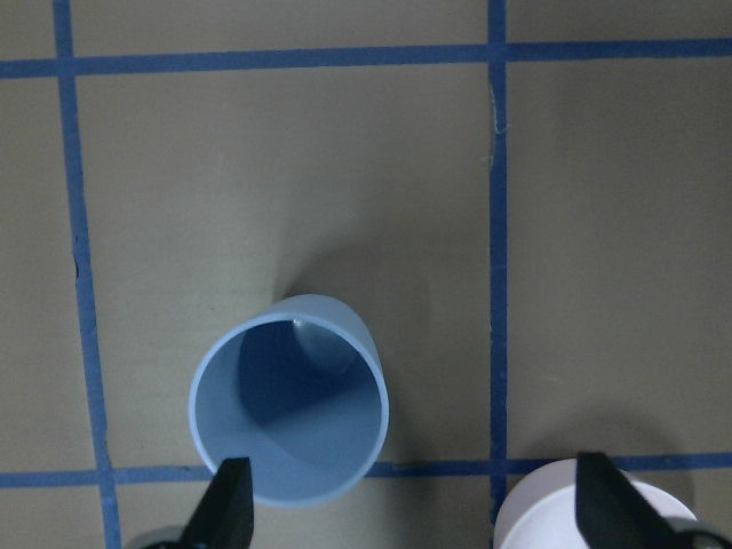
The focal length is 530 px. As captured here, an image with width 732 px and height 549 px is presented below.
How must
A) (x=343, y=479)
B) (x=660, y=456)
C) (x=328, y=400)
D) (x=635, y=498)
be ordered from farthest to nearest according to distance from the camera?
(x=660, y=456), (x=328, y=400), (x=343, y=479), (x=635, y=498)

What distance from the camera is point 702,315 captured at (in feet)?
1.001

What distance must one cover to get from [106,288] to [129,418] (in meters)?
0.079

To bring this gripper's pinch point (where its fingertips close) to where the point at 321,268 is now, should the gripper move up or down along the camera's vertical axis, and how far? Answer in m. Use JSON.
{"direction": "up", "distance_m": 0.062}

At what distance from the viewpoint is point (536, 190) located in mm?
297

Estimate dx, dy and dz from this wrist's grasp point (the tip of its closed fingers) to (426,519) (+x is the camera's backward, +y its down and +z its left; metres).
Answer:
(-0.165, 0.092, -0.022)

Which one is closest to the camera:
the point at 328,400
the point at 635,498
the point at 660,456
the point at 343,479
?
the point at 635,498

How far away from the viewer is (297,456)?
243mm

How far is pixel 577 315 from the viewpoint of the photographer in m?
0.306

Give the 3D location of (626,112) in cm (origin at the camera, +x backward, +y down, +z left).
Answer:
(-29.0, -9.0, -14.1)

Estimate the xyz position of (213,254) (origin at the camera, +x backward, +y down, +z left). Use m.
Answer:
(-0.304, -0.013, 0.089)

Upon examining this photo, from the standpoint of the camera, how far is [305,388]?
11.86 inches

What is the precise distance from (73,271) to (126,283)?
0.102ft

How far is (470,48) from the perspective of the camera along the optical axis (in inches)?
11.30

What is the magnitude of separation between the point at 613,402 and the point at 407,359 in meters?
0.124

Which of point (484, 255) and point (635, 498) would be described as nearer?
point (635, 498)

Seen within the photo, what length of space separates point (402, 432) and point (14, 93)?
293 mm

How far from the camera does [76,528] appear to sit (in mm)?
329

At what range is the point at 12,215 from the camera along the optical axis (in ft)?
0.993

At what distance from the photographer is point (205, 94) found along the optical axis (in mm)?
292

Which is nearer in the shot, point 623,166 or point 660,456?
point 623,166

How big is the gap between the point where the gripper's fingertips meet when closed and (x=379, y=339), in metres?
0.151

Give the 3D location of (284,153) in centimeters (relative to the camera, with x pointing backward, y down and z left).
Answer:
(-29.6, -6.9, 4.7)

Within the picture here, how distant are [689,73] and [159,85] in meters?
0.289

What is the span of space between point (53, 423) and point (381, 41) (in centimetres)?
29.5

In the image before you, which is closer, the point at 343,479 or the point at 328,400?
the point at 343,479

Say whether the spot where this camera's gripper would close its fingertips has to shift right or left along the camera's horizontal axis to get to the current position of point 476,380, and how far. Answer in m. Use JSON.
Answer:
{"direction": "right", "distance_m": 0.051}
